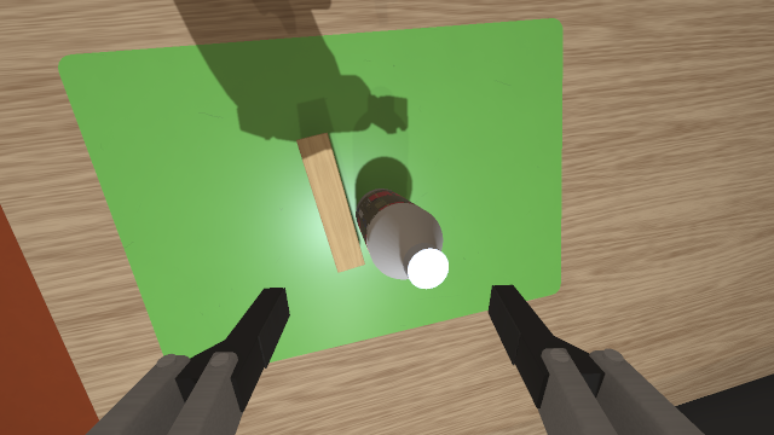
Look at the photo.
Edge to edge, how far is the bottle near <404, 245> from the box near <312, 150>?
0.5 centimeters.

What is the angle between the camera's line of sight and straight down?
16 degrees.

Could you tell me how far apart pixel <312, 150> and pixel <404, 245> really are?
14.8 centimeters.

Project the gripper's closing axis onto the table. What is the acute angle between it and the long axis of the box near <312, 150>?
77 degrees.

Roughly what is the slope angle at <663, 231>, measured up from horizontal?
0 degrees.

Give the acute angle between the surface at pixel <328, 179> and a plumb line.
90 degrees.

